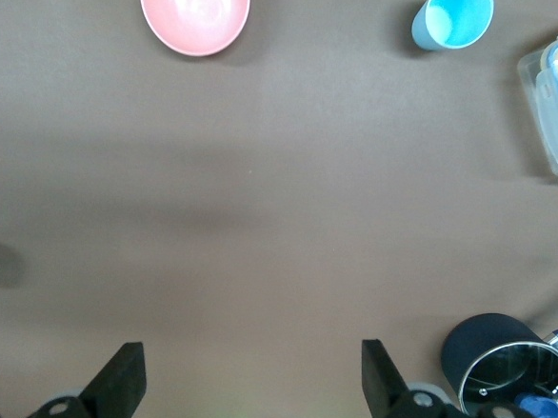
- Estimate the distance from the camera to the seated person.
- not in frame
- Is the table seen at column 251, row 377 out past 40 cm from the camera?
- yes
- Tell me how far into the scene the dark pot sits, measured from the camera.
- 59.9 cm
